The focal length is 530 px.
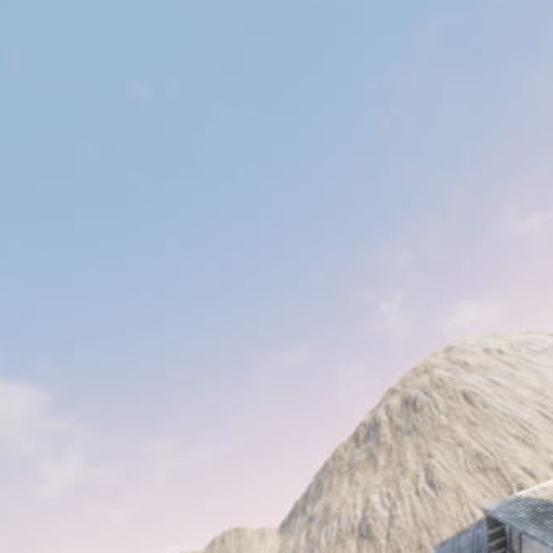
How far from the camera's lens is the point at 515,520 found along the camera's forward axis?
1649 centimetres

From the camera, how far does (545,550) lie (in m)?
16.2

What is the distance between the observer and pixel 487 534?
17131 millimetres

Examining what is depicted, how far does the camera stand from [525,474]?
236 feet

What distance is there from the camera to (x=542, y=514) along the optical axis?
16.8 meters

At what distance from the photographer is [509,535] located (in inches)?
682
